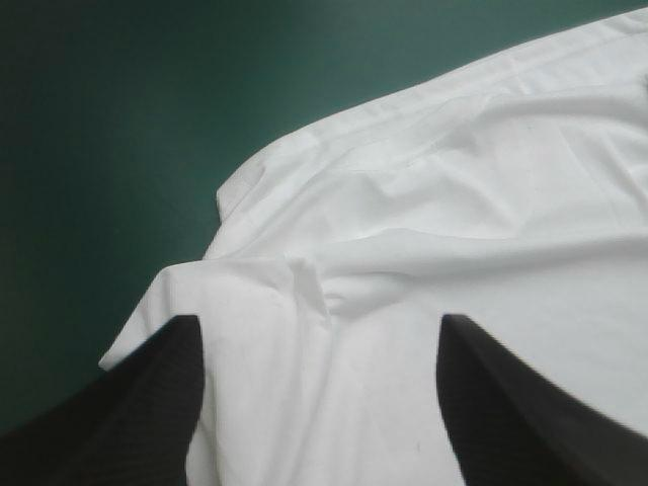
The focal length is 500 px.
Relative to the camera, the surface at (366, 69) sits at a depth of 0.416m.
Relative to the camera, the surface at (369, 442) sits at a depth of 0.314m.
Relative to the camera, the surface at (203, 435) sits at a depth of 0.309m.
